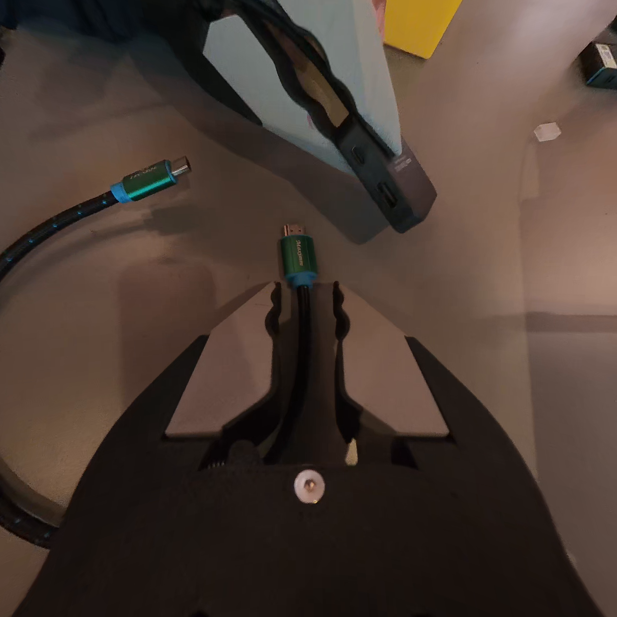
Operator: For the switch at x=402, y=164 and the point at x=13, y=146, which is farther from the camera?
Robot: The point at x=13, y=146.
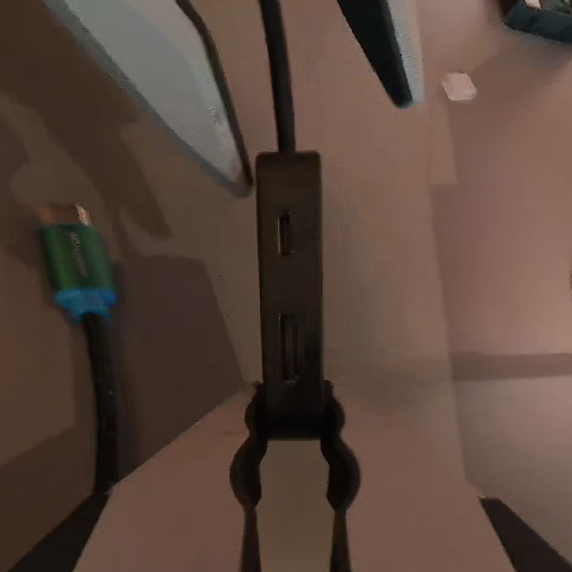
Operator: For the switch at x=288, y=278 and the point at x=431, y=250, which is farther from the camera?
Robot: The point at x=431, y=250.
